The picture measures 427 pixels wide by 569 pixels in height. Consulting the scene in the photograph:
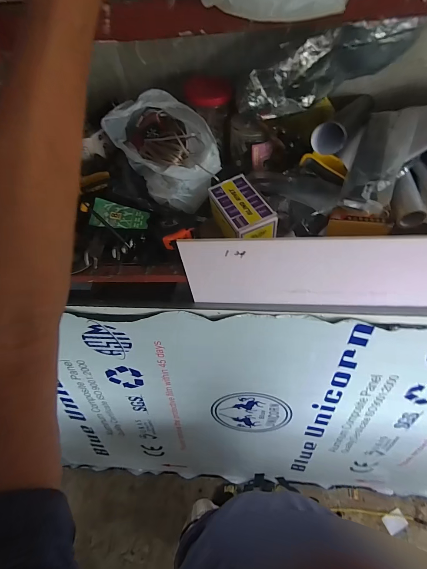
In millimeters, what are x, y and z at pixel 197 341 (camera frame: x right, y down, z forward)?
(-70, 245, 1213)

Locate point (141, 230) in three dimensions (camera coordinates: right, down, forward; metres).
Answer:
(-0.147, -0.110, 0.579)

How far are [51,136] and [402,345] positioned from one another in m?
1.080

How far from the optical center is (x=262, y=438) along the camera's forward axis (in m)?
1.202

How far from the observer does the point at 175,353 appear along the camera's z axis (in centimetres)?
118.0

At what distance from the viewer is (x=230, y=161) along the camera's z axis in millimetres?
688

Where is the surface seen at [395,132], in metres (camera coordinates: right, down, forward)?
(0.377, -0.314, 0.585)

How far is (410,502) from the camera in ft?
3.953

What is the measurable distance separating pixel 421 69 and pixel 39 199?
0.869m

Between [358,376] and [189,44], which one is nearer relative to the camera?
[189,44]

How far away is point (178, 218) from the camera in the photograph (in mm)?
566

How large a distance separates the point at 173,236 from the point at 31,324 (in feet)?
1.254

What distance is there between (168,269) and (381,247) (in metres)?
0.411

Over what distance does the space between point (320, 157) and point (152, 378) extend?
37.98 inches

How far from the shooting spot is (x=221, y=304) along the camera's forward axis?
610 mm

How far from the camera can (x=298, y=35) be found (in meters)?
0.571

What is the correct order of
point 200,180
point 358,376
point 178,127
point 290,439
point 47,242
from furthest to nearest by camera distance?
point 290,439
point 358,376
point 178,127
point 200,180
point 47,242

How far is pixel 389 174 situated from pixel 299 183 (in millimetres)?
152

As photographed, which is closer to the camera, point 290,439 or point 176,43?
point 176,43

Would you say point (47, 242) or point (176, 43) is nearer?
point (47, 242)

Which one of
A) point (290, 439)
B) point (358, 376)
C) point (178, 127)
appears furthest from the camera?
point (290, 439)

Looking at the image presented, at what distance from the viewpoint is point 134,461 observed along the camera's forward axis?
128.1 cm

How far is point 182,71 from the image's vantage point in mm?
673
